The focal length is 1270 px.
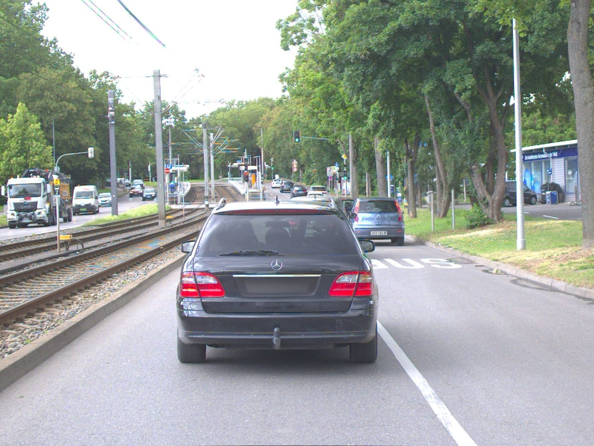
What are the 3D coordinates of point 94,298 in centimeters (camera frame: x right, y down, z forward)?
(-290, 107, 1817)

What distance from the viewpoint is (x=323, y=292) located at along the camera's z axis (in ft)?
33.8

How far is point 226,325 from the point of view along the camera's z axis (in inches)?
403

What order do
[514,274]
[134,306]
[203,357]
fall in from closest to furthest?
[203,357] → [134,306] → [514,274]

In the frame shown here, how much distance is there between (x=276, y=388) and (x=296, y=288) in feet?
2.67

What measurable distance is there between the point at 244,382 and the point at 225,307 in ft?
2.27

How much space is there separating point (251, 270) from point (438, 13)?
27732 mm

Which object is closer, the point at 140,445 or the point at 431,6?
the point at 140,445

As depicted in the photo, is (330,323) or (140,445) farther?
(330,323)

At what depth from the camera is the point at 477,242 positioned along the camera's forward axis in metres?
34.4

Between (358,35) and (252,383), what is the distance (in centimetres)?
3123

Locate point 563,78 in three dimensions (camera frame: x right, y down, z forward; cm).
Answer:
(845, -455, 4037)

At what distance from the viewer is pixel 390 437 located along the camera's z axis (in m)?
8.32

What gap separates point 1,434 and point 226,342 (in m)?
2.54

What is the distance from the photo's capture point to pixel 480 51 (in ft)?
139

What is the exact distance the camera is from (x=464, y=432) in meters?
8.47

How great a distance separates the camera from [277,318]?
10258 mm

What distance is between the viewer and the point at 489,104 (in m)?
42.1

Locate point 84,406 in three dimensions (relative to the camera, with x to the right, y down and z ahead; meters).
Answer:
(-1.57, 1.35, 9.40)

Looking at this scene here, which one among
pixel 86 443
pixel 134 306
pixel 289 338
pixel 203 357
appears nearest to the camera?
pixel 86 443

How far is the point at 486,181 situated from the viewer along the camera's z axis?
40.5 m

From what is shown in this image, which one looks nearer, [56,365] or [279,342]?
[279,342]

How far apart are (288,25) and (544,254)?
49898mm
